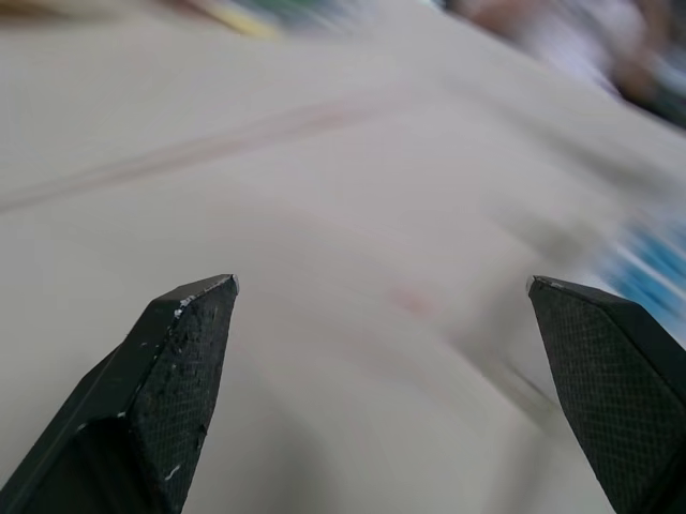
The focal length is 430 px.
<question>At what distance from the camera does point <138, 372> appear?</question>
<answer>around 60 millimetres</answer>
<question>How far is point <176, 464> from where the picture was taken?</question>
<answer>around 67 millimetres</answer>
<question>Order point <210, 301> and point <165, 157> by distance to the camera: which is closest?</question>
<answer>point <210, 301></answer>
